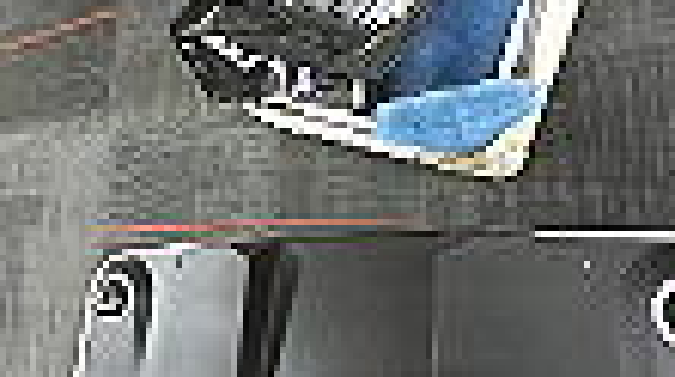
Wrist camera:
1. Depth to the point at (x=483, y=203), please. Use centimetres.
About 70.1 cm
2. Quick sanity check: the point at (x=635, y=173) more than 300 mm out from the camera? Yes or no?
Yes
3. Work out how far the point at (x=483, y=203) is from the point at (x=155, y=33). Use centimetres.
About 69.2 cm
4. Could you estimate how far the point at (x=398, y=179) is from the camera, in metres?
About 0.755 m
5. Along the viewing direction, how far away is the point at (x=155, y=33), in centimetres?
About 100.3 cm
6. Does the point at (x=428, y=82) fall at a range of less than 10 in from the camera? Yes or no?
No
